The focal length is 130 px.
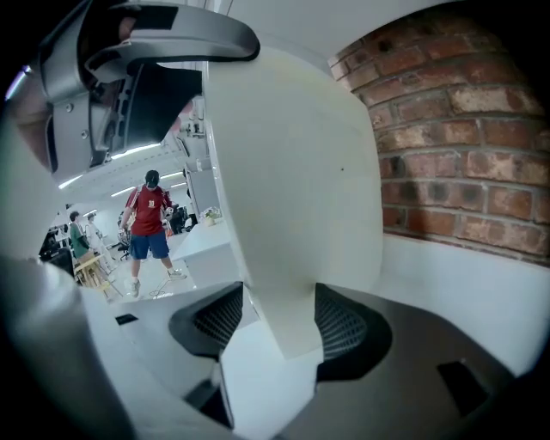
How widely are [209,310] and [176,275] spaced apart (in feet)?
6.946

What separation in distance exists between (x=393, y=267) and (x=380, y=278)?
0.112ft

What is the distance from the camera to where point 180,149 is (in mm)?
2938

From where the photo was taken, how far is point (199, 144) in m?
2.660

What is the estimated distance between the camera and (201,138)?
239.9cm

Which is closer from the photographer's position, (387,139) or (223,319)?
(223,319)

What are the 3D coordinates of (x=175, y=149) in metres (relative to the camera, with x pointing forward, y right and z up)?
(2.859, -2.903, 2.011)

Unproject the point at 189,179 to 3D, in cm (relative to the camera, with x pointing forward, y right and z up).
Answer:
(170.2, -134.0, 61.6)

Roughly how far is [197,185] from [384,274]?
2227mm

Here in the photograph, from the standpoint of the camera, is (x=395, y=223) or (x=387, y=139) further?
(x=395, y=223)

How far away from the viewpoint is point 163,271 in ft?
5.298

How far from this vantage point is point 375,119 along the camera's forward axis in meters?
0.205

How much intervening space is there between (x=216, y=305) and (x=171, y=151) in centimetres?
458.1

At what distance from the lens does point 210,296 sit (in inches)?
2.58

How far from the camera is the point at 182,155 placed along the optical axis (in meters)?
3.222

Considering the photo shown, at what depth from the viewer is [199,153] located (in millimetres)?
3109

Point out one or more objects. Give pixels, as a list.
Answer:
- red shirt (149, 229)
